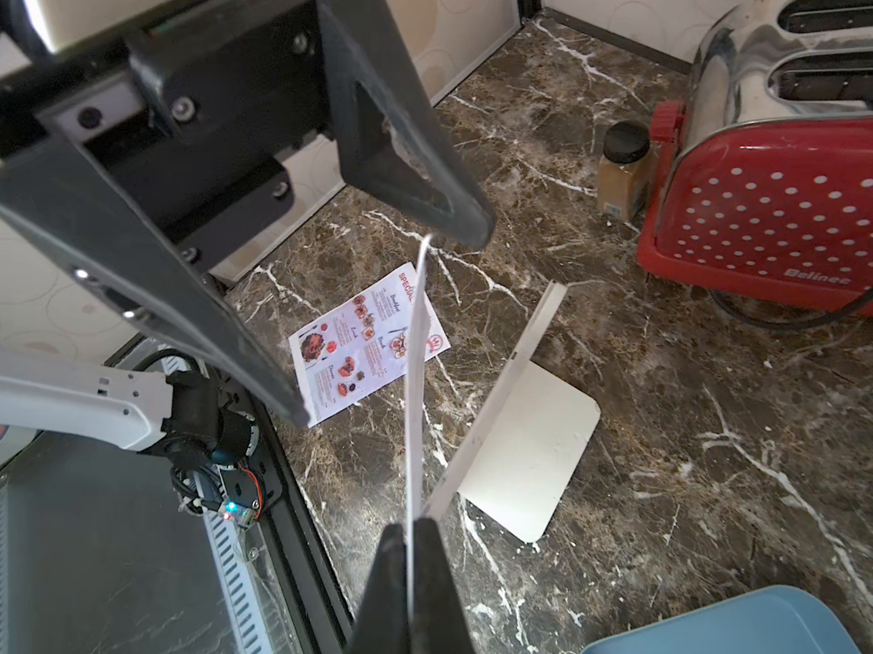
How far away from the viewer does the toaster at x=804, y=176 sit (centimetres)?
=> 29.2 centimetres
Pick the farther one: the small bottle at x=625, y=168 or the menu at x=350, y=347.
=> the menu
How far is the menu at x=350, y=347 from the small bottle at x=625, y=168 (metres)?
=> 0.380 metres
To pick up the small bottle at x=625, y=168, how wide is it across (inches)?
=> 2.1 inches
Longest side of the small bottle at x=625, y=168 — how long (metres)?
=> 0.101 metres
